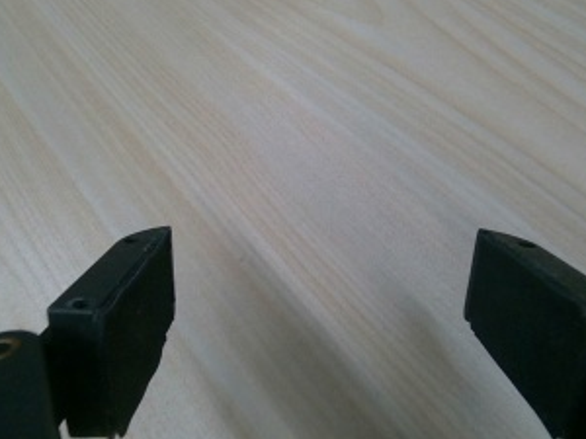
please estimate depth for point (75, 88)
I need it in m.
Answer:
About 0.170 meters.
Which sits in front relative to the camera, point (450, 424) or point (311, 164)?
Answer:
Point (450, 424).
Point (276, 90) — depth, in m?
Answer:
About 0.162 meters.
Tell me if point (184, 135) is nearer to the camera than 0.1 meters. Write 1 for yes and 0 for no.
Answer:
0
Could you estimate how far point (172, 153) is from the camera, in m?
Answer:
About 0.155 meters.
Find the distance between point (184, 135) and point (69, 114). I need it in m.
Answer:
About 0.050 meters.
